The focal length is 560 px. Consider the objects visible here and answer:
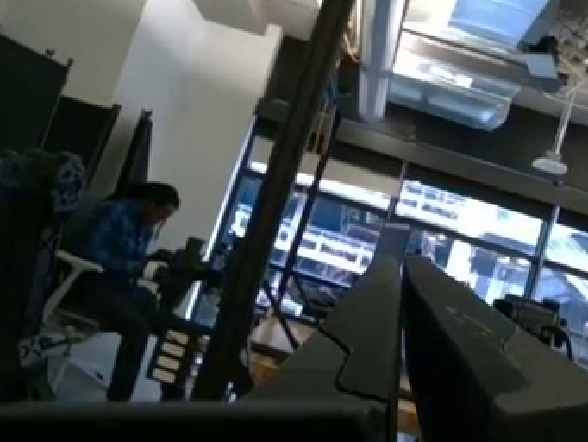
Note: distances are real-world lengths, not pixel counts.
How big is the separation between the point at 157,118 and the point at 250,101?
2.493ft

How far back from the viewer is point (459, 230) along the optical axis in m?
4.59

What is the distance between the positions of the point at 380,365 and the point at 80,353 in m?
3.64

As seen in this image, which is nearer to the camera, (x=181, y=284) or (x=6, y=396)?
(x=6, y=396)

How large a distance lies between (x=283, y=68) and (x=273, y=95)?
258 mm

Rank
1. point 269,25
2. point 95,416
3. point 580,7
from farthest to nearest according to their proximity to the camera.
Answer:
point 269,25 → point 580,7 → point 95,416

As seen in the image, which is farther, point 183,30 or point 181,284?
point 183,30

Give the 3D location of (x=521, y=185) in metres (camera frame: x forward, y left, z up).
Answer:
(4.521, -1.902, 0.293)

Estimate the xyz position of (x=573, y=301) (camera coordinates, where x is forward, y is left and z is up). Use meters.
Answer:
(4.377, -2.265, -0.654)

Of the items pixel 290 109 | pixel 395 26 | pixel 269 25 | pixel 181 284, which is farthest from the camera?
pixel 269 25

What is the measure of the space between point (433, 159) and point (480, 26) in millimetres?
1878

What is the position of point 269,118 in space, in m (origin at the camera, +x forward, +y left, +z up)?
(4.744, 0.190, 0.863)

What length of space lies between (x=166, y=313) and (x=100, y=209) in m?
1.40

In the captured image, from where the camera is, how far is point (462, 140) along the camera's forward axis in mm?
4653

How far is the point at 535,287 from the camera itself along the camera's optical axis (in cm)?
443.6

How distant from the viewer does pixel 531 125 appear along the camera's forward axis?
4.59 m

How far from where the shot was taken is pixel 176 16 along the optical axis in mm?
4392

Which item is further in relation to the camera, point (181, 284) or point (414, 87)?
point (414, 87)

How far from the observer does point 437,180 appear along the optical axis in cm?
468.3

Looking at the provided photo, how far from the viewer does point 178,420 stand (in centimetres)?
3.6

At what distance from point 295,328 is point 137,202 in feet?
4.36

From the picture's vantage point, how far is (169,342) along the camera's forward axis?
1849 millimetres

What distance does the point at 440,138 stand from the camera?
184.19 inches
